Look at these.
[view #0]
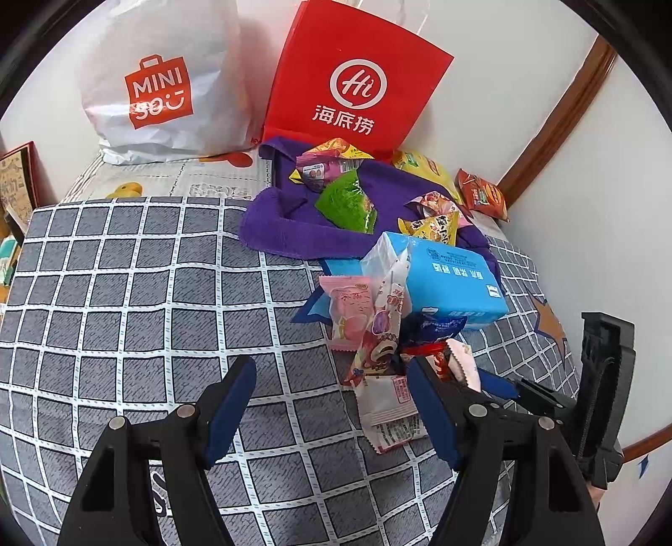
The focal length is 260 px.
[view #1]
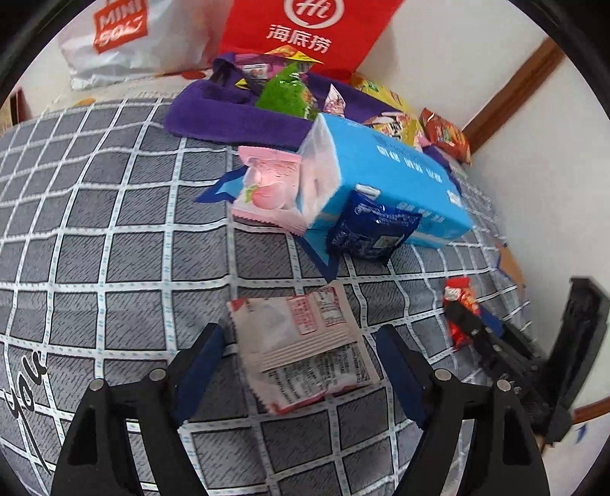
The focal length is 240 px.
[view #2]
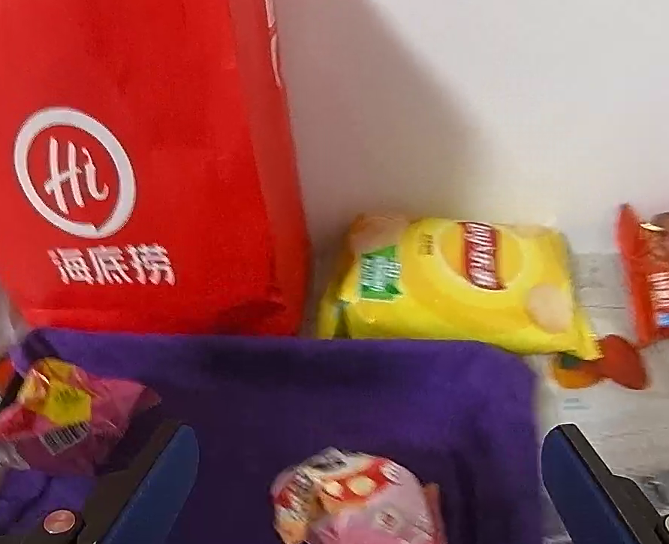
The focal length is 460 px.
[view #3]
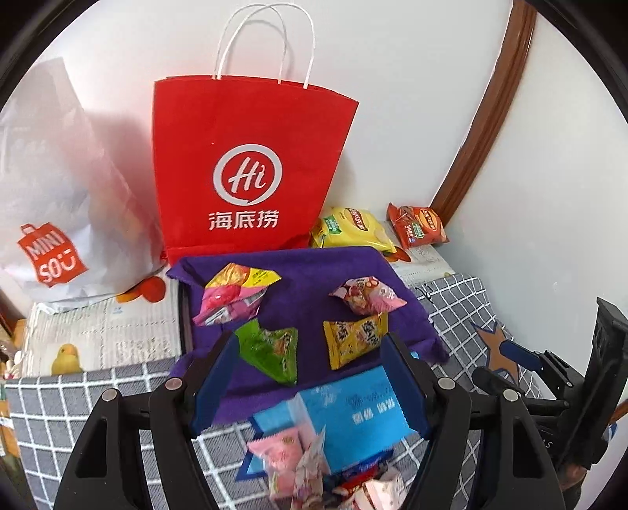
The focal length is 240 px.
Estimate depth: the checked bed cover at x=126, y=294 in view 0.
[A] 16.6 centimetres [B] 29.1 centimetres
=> [A] 16.6 centimetres
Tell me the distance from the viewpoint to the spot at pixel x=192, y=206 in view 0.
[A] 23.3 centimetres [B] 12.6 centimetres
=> [A] 23.3 centimetres
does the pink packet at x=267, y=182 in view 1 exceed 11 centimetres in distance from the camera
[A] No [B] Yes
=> [B] Yes
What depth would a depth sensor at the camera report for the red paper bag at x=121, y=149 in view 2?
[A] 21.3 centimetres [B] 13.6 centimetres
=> [A] 21.3 centimetres
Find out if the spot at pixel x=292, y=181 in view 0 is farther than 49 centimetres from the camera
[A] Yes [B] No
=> [B] No
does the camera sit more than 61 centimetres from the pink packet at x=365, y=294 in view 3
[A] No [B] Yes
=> [A] No
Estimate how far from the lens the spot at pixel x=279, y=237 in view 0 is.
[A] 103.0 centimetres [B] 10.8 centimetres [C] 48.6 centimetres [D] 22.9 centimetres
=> [D] 22.9 centimetres
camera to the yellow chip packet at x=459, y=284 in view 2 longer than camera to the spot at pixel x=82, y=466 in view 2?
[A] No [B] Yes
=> [B] Yes
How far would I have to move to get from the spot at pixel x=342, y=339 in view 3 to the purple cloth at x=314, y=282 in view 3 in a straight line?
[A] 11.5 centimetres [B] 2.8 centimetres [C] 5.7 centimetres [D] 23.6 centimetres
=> [A] 11.5 centimetres
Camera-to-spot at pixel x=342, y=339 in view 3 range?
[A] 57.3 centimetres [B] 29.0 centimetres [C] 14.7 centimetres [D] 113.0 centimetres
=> [B] 29.0 centimetres
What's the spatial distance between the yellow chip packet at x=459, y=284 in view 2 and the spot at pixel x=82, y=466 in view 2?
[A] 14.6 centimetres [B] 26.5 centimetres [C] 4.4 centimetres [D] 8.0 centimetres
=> [B] 26.5 centimetres
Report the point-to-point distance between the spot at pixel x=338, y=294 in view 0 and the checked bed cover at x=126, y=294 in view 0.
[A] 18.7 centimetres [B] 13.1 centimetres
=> [A] 18.7 centimetres
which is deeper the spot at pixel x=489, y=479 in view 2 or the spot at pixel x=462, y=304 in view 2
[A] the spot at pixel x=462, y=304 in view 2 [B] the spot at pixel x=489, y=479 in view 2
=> [A] the spot at pixel x=462, y=304 in view 2
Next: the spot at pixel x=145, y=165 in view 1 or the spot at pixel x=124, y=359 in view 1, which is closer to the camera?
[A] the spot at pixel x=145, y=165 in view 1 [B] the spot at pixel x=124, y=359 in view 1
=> [B] the spot at pixel x=124, y=359 in view 1
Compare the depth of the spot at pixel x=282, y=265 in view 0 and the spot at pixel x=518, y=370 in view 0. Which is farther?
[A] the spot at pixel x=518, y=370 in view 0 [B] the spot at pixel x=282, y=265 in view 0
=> [A] the spot at pixel x=518, y=370 in view 0
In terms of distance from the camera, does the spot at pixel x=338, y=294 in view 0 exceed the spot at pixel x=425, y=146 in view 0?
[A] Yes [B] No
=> [B] No
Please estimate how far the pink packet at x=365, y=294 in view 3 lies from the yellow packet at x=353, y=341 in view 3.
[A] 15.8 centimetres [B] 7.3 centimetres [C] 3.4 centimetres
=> [B] 7.3 centimetres
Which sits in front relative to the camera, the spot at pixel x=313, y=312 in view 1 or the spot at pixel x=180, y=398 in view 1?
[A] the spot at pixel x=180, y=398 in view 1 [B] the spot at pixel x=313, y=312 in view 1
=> [A] the spot at pixel x=180, y=398 in view 1
